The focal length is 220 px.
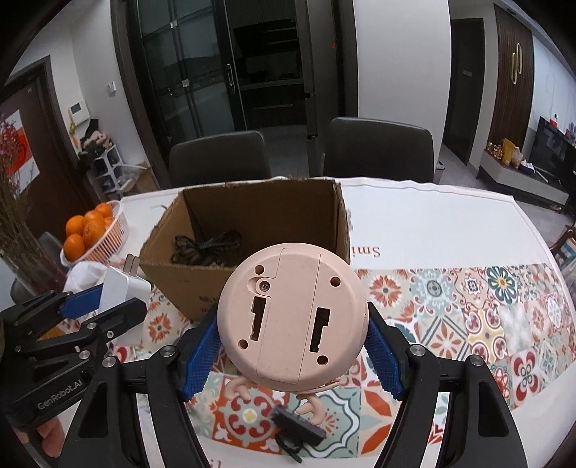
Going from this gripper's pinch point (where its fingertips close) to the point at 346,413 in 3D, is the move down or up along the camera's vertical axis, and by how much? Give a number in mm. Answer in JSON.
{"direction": "down", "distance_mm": 166}

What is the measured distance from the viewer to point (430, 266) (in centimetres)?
34.0

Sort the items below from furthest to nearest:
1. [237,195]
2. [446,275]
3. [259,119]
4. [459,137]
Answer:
[259,119] > [459,137] > [446,275] > [237,195]

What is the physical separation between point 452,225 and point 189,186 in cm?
77.2

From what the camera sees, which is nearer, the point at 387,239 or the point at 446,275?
the point at 446,275

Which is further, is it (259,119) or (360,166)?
(259,119)

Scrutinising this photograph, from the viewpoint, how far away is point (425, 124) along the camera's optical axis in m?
1.029

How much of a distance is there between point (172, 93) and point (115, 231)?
130.4 cm

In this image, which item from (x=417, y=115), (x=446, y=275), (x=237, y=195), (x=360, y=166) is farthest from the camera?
(x=417, y=115)

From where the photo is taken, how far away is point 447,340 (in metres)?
0.247

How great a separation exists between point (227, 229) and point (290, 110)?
304.1 cm

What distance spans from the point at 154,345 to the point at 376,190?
0.571 m

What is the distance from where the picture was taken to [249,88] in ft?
8.072

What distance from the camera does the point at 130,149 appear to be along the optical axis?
1318 millimetres

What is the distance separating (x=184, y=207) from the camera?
12.10 inches

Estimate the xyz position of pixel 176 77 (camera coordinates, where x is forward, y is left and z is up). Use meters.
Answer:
(1.024, 0.782, 1.158)

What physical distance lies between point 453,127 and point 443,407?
349.7cm

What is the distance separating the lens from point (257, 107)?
8.913 feet

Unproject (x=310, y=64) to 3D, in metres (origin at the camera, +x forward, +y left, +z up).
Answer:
(1.063, -0.125, 1.175)

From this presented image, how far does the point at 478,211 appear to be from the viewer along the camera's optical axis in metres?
0.422

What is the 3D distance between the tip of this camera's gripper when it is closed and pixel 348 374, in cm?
18.6

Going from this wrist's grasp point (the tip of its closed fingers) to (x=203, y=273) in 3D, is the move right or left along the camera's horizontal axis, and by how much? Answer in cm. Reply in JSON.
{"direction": "left", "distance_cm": 8.3}

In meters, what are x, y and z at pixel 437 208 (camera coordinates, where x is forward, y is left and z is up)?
(0.442, -0.350, 0.094)

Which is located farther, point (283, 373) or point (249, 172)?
point (249, 172)

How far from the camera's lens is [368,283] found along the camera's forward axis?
1.100 feet

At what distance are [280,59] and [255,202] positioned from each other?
3232 mm

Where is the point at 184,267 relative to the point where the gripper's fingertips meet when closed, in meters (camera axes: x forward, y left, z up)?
(0.064, 0.103, 0.018)
